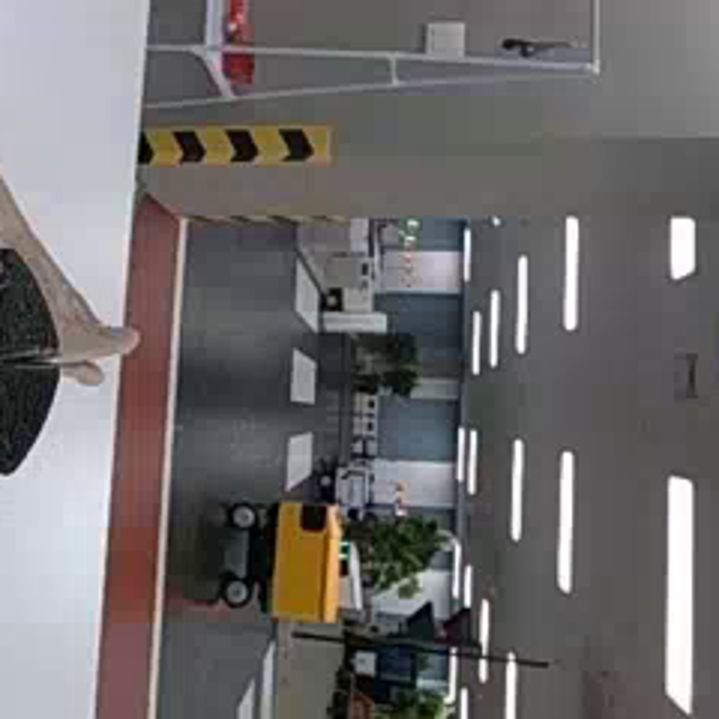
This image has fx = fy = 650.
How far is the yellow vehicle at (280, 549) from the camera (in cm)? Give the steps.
Actual size: about 70.4 cm
Endpoints: (280, 504), (280, 618)
Size in pixels = 618 - 504 = 114 px
Depth = focal length * actual size / size in pixels = 650 * 70.4 / 114 = 401.4 cm
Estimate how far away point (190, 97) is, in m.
2.21
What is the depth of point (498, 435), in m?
9.74
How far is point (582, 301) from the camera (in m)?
5.93
